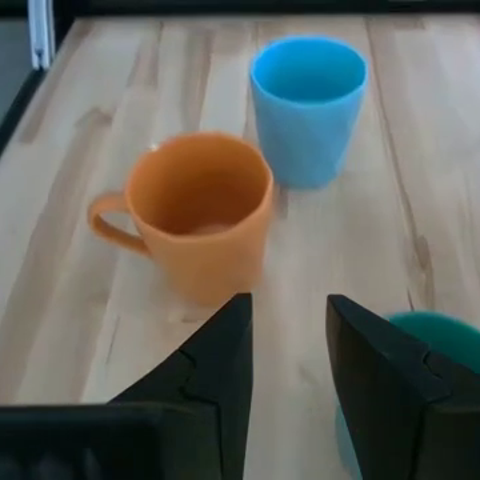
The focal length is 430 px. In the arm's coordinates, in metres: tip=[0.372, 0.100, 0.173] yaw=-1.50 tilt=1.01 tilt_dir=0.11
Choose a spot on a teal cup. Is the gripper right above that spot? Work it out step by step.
Teal cup: pixel (452, 338)
Where the gripper would land: (293, 457)
Offset right in the picture ~ 0.073 m
Offset up in the picture ~ 0.034 m
Picture right, in the arm's axes = (cos(yaw), sin(yaw)) = (cos(-1.50), sin(-1.50)) = (0.071, -0.997)
Picture up, in the arm's axes = (-sin(yaw), cos(yaw)) = (0.997, 0.071)
Move = offset right * picture right + offset up * picture up = 0.073 * (0.071, -0.997) + 0.034 * (0.997, 0.071) = (0.039, -0.070) m
Goal = tip + move = (0.372, 0.100) + (0.039, -0.070) = (0.411, 0.030) m
Distance to move = sqrt(0.039**2 + (-0.070)**2) = 0.080 m
Lined up (within 0.02 m)? 0.080 >= 0.02, so no
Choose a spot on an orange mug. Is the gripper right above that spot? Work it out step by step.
Orange mug: pixel (195, 199)
Where the gripper would land: (293, 457)
Offset right in the picture ~ -0.064 m
Offset up in the picture ~ 0.155 m
Picture right, in the arm's axes = (cos(yaw), sin(yaw)) = (cos(-1.50), sin(-1.50)) = (0.071, -0.997)
Picture up, in the arm's axes = (-sin(yaw), cos(yaw)) = (0.997, 0.071)
Move = offset right * picture right + offset up * picture up = -0.064 * (0.071, -0.997) + 0.155 * (0.997, 0.071) = (0.150, 0.075) m
Goal = tip + move = (0.372, 0.100) + (0.150, 0.075) = (0.522, 0.175) m
Distance to move = sqrt(0.150**2 + 0.075**2) = 0.168 m
Lined up (within 0.02 m)? 0.168 >= 0.02, so no
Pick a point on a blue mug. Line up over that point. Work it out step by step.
Blue mug: pixel (310, 68)
Where the gripper would land: (293, 457)
Offset right in the picture ~ 0.023 m
Offset up in the picture ~ 0.272 m
Picture right, in the arm's axes = (cos(yaw), sin(yaw)) = (cos(-1.50), sin(-1.50)) = (0.071, -0.997)
Picture up, in the arm's axes = (-sin(yaw), cos(yaw)) = (0.997, 0.071)
Move = offset right * picture right + offset up * picture up = 0.023 * (0.071, -0.997) + 0.272 * (0.997, 0.071) = (0.273, -0.004) m
Goal = tip + move = (0.372, 0.100) + (0.273, -0.004) = (0.645, 0.096) m
Distance to move = sqrt(0.273**2 + (-0.004)**2) = 0.273 m
Lined up before the move (within 0.02 m)? 0.273 >= 0.02, so no
